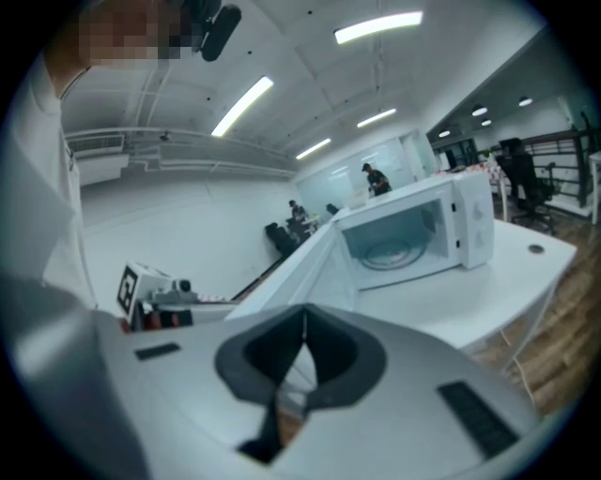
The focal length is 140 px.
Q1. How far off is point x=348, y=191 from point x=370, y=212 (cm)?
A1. 490.8

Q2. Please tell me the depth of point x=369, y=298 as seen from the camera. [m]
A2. 0.386

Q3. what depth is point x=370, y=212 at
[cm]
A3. 34.6

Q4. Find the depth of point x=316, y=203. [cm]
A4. 539.1

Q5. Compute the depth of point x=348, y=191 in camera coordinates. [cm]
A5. 479.5

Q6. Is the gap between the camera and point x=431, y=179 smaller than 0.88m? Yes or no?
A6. Yes.

